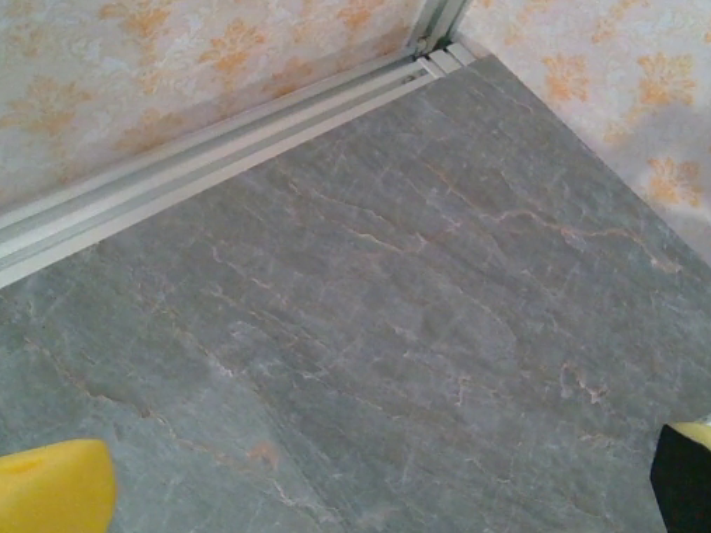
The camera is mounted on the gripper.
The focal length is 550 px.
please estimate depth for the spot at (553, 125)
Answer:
0.545 m
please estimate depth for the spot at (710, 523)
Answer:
0.077 m
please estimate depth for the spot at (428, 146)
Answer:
0.481 m
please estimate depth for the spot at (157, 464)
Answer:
0.308 m
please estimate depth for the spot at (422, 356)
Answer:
0.384 m
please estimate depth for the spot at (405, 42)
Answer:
0.596 m
